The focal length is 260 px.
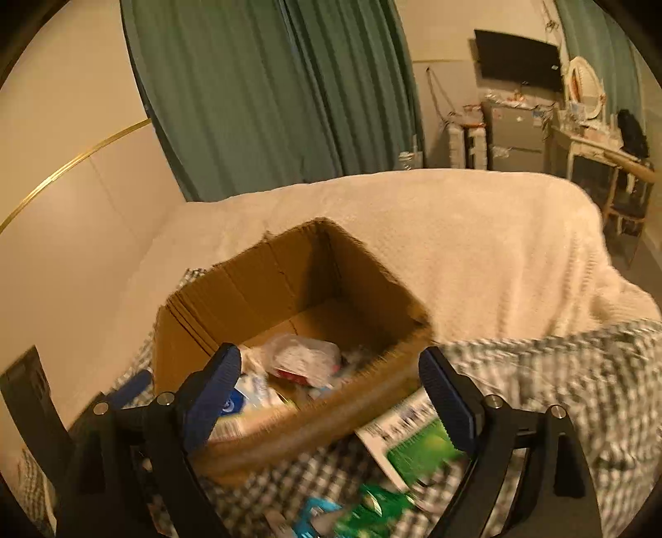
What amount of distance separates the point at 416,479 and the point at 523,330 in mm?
255

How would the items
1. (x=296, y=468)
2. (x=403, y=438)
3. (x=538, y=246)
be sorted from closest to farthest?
(x=403, y=438), (x=296, y=468), (x=538, y=246)

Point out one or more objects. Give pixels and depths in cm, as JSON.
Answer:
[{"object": "green-and-white carton", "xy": [414, 443], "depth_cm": 18.7}]

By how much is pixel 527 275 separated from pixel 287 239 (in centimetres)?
39.1

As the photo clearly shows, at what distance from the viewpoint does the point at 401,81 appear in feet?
4.75

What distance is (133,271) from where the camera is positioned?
0.71 meters

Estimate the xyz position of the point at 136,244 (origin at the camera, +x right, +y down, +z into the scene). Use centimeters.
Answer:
(-71.6, -12.1, 73.1)

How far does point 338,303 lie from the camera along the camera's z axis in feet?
1.34

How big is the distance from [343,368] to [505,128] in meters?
1.79

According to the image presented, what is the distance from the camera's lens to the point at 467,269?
0.37 meters

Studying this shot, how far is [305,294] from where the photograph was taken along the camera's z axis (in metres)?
0.40

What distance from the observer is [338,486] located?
218 millimetres

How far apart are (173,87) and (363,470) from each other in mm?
1477

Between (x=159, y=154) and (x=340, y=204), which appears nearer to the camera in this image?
(x=340, y=204)

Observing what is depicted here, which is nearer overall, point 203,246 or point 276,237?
point 276,237

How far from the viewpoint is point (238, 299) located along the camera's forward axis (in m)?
0.36

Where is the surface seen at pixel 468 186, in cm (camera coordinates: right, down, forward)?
(29.2, -19.4, 45.9)

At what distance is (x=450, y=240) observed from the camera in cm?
40.3
